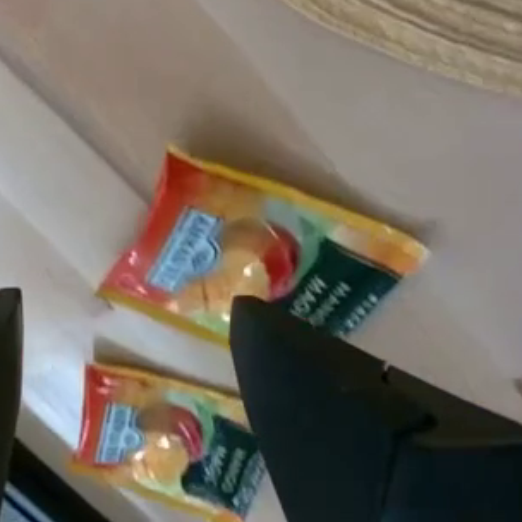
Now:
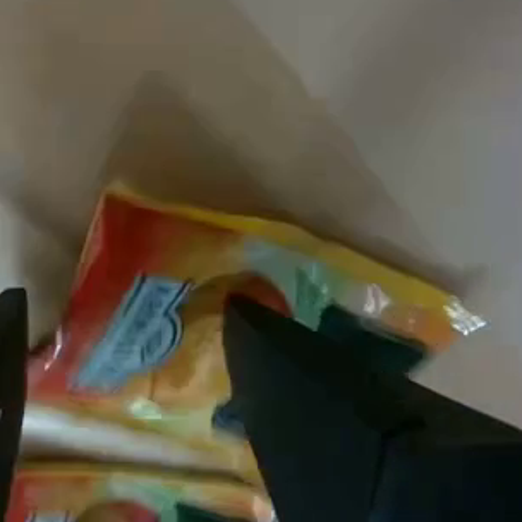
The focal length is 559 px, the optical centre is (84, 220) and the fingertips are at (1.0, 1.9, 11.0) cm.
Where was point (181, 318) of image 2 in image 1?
[219, 245]
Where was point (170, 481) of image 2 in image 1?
[209, 394]
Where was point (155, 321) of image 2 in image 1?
[200, 242]
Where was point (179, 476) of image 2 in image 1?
[216, 391]
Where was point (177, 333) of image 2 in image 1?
[217, 255]
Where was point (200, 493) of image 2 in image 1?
[230, 407]
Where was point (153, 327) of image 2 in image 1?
[200, 246]
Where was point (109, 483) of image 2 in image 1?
[164, 388]
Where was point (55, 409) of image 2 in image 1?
[131, 307]
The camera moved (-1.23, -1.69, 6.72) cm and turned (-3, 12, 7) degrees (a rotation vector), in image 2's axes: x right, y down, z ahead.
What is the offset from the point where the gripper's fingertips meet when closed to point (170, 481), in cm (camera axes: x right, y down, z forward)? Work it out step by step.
Same point in image 1: (209, 394)
Lens distortion: small
With the camera's turn undone = (209, 394) rotated by (3, -12, -7) degrees = (107, 349)
Shift in y = 349 - 481 = -132 px
Pixels from centre = 349 - 220 = 129 px
Depth = (focal length * move down - pixels from centre * move ahead) / shift = (559 * (-1.69) - 129 * 6.72) / (-132) = (-944.71 - 866.88) / (-132) = -1811.59 / (-132) = 13.7 cm
Right of the camera = (x - centre x) * depth / focal length = (170 - 84) * 13.7 / 559 = 2.1 cm
Down from the camera = (y - centre y) * depth / focal length = (481 - 220) * 13.7 / 559 = 6.4 cm
Offset = (right, down, depth) - fingertips = (2.1, 6.4, 13.7) - (1.0, 1.9, 11.0) = (1.1, 4.5, 2.7) cm
If I closed now, would that point be between the fingertips? no
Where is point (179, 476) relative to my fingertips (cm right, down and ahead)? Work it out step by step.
Same point in image 1: (216, 391)
Lens distortion: small
With the camera's turn undone = (216, 391) rotated by (3, -12, -7) degrees = (113, 345)
Shift in y = 345 - 476 = -131 px
Pixels from centre = 345 - 220 = 125 px
Depth = (focal length * move down - pixels from centre * move ahead) / shift = (559 * (-1.69) - 125 * 6.72) / (-131) = (-944.71 - 840) / (-131) = -1784.71 / (-131) = 13.6 cm
Right of the camera = (x - centre x) * depth / focal length = (179 - 84) * 13.6 / 559 = 2.3 cm
Down from the camera = (y - centre y) * depth / focal length = (476 - 220) * 13.6 / 559 = 6.2 cm
Offset = (right, down, depth) - fingertips = (2.3, 6.2, 13.6) - (1.0, 1.9, 11.0) = (1.3, 4.3, 2.6) cm
If I closed now, would that point be between the fingertips? no
